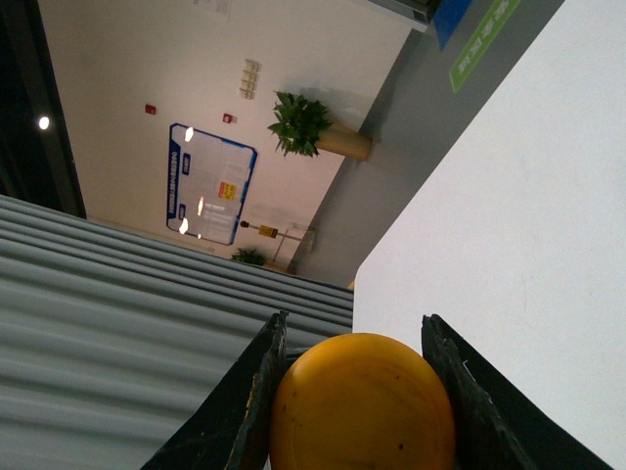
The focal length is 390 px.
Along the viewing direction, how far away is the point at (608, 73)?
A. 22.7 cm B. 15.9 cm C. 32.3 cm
C
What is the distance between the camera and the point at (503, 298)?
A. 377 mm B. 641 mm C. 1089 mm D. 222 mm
A
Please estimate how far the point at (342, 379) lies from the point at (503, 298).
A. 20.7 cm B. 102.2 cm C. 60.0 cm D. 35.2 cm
D
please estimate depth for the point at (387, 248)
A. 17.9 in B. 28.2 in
B
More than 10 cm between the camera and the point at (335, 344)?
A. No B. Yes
A
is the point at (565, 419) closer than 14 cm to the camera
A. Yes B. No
B
